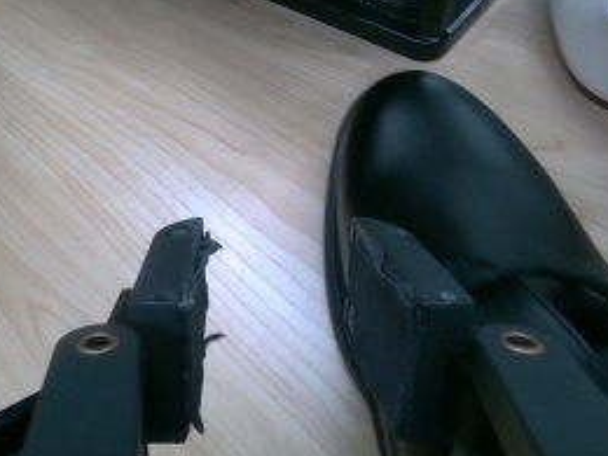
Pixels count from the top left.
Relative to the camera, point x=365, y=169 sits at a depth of 20.5 cm.
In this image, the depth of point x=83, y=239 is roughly 24.3 cm.
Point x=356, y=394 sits 20.0 cm from the camera.
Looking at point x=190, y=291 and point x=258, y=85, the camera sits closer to point x=190, y=291.
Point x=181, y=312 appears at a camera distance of 7.1 cm.
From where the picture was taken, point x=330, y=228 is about 22.8 cm away.
